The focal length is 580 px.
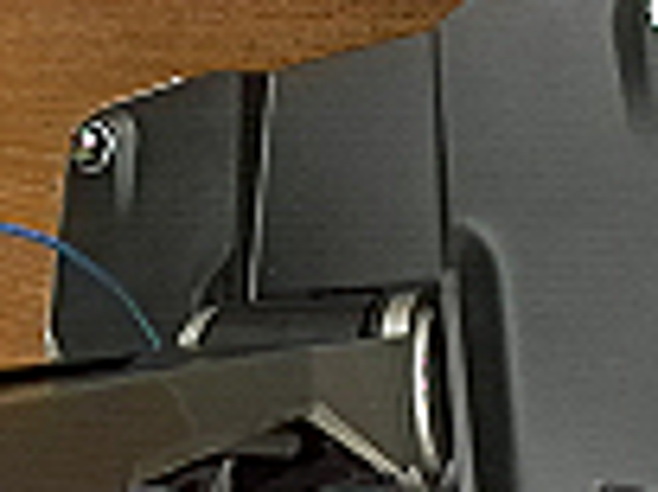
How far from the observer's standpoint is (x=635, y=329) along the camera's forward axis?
1.193 ft

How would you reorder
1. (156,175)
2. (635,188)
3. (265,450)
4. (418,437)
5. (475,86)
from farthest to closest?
(156,175)
(475,86)
(635,188)
(418,437)
(265,450)

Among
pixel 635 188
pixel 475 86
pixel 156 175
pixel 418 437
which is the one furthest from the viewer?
pixel 156 175

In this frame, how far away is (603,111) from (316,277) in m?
0.252

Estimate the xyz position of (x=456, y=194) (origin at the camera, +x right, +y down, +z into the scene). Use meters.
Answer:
(0.092, -0.037, 0.418)

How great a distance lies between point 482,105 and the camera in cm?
42.7

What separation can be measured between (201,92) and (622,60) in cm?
36.3

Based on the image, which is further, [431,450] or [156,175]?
[156,175]

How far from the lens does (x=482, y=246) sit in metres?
0.402

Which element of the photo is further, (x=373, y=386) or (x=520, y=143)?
(x=520, y=143)

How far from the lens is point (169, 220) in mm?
541

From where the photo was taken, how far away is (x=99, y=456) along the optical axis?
5.81 inches

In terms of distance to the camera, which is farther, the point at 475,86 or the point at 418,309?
the point at 475,86

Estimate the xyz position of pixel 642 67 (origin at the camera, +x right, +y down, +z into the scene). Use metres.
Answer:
(0.211, -0.121, 0.390)

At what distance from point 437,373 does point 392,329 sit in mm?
43

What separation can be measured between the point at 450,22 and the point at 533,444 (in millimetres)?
316

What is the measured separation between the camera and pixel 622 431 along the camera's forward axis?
355 millimetres

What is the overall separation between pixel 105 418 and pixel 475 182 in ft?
1.063

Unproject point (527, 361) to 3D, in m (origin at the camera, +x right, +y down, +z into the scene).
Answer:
(0.129, 0.075, 0.378)

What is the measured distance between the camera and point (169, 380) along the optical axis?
0.177m

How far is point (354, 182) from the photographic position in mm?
500

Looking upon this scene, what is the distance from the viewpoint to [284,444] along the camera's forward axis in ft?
0.944

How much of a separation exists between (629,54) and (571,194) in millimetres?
104
